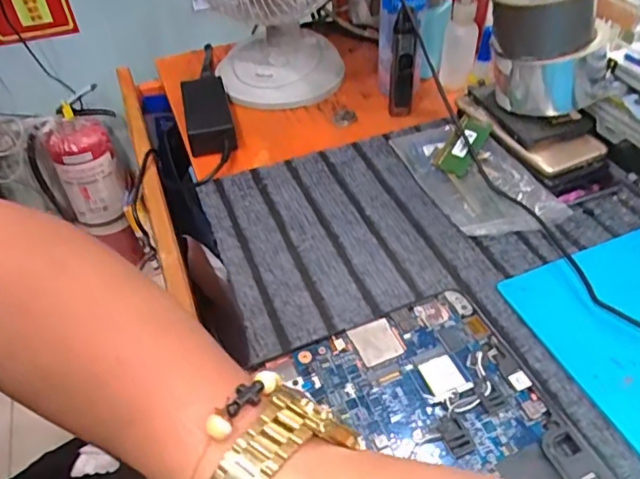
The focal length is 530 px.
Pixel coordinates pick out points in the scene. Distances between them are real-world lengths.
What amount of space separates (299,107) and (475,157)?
226 millimetres

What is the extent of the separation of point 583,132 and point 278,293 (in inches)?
12.43

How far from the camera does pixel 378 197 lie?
0.480m

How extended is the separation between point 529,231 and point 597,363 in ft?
0.398

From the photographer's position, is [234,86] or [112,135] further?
[112,135]

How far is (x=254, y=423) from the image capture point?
0.214 m

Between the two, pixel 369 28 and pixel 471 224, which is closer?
pixel 471 224

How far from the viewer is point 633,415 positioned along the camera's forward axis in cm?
32.6

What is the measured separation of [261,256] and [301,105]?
25.1 cm

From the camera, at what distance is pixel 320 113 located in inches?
23.77

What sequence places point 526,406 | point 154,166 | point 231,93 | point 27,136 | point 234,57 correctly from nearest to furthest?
point 526,406 < point 154,166 < point 231,93 < point 234,57 < point 27,136

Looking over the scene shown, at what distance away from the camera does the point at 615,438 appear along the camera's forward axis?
1.035 feet

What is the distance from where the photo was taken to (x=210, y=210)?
0.483 m

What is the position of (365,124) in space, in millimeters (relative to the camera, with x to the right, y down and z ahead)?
(50, -127, 586)

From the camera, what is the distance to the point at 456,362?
33.6 cm

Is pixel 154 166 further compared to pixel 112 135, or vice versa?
pixel 112 135

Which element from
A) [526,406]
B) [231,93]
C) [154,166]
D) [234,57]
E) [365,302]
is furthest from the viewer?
[234,57]

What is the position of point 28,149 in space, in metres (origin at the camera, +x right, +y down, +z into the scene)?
(-0.805, -0.248, 1.462)

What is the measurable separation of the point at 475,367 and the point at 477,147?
0.765 feet

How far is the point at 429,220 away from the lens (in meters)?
0.456

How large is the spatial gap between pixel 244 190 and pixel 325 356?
206mm

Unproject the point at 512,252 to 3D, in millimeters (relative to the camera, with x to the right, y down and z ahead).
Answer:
(154, 10, 425)

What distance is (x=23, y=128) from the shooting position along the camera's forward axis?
1.424 meters
